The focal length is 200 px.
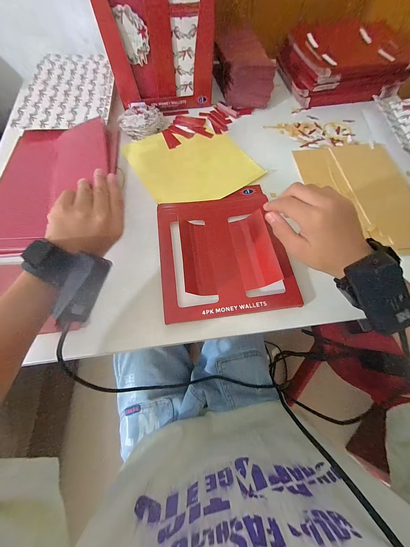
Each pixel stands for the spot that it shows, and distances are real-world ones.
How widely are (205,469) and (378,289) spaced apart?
258 millimetres

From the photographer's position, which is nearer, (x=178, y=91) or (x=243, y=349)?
(x=243, y=349)

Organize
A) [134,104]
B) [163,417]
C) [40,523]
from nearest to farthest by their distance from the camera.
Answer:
[40,523] < [163,417] < [134,104]

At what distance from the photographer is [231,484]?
0.19 metres

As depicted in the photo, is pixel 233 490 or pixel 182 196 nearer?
pixel 233 490

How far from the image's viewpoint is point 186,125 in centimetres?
44.6

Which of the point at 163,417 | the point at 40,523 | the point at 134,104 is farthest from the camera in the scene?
the point at 134,104

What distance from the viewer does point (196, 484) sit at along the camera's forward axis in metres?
0.21

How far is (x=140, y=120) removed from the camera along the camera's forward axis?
41.9 cm

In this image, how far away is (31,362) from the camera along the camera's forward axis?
0.22m

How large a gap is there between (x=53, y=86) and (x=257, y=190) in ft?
1.70

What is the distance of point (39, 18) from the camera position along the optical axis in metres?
0.49

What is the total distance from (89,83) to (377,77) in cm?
67.0

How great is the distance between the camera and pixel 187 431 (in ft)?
0.98

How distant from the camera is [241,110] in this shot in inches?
18.95

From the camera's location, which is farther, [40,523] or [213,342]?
[213,342]

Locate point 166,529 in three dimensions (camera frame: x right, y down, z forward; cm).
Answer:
(-3.3, 21.9, 17.2)

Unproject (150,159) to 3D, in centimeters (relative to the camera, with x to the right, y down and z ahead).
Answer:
(-11.0, -22.9, 40.3)

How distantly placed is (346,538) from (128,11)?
0.68 m

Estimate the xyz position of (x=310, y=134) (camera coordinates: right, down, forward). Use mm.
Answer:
(233, -308, 448)

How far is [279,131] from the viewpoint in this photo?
0.45m

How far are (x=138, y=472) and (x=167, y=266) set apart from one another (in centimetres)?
24.9

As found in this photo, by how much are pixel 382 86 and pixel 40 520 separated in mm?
930
